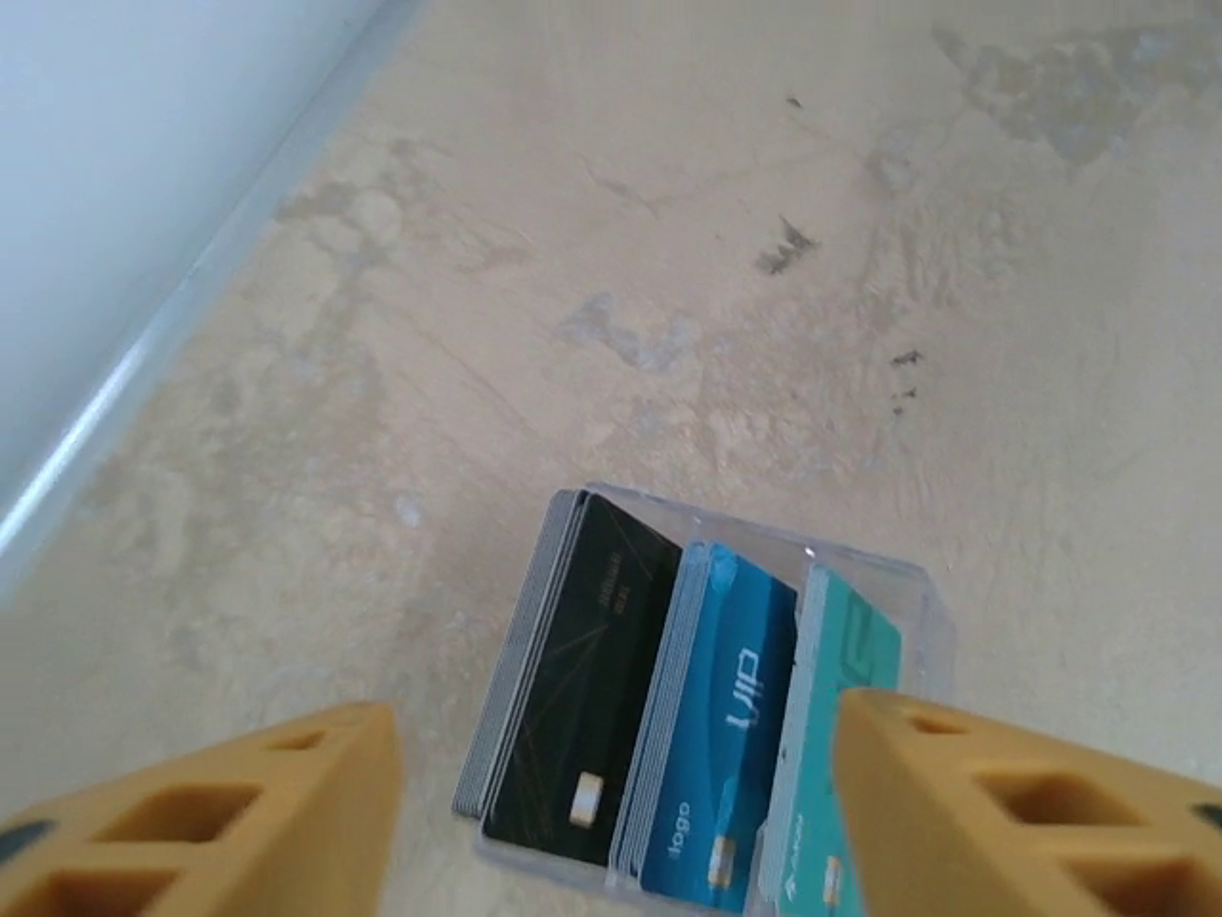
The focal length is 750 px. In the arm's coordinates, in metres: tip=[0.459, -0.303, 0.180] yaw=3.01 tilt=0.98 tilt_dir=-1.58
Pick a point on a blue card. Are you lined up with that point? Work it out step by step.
Blue card: at (711, 816)
Spot straight below the gripper: (680, 798)
Offset right in the image ≈ 0.006 m
Offset up in the image ≈ -0.003 m
Image right, in the arm's axes = (cos(yaw), sin(yaw)) = (cos(3.01), sin(3.01)) = (-0.991, 0.131)
Image up, in the arm's axes = (-sin(yaw), cos(yaw)) = (-0.131, -0.991)
Move = offset right × image right + offset up × image up = 0.006 × (-0.991, 0.131) + (-0.003) × (-0.131, -0.991) = (-0.006, 0.004) m
Goal = tip + move = (0.459, -0.303) + (-0.006, 0.004) = (0.453, -0.299) m
Length of the move = √((-0.006)² + 0.004²) = 0.007 m
Lined up (within 0.02 m)? 0.007 < 0.02, so yes
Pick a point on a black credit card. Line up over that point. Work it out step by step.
Black credit card: at (558, 797)
Spot straight below the gripper: (680, 798)
Offset right in the image ≈ -0.029 m
Offset up in the image ≈ 0.000 m
Image right, in the arm's axes = (cos(yaw), sin(yaw)) = (cos(3.01), sin(3.01)) = (-0.991, 0.131)
Image up, in the arm's axes = (-sin(yaw), cos(yaw)) = (-0.131, -0.991)
Move = offset right × image right + offset up × image up = -0.029 × (-0.991, 0.131) + 0.000 × (-0.131, -0.991) = (0.029, -0.004) m
Goal = tip + move = (0.459, -0.303) + (0.029, -0.004) = (0.488, -0.307) m
Length of the move = √(0.029² + (-0.004)²) = 0.029 m
Already lined up (within 0.02 m)? 0.029 ≥ 0.02, so no
